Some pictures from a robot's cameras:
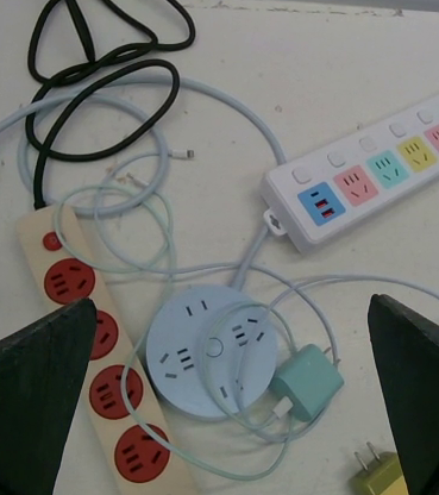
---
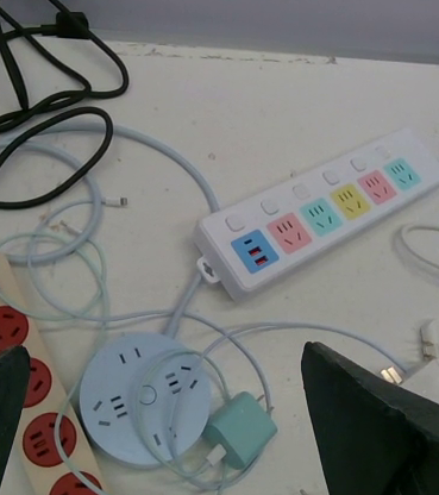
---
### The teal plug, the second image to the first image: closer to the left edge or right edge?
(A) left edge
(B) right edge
(B) right edge

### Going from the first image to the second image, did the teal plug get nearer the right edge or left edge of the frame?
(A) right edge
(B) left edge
(B) left edge

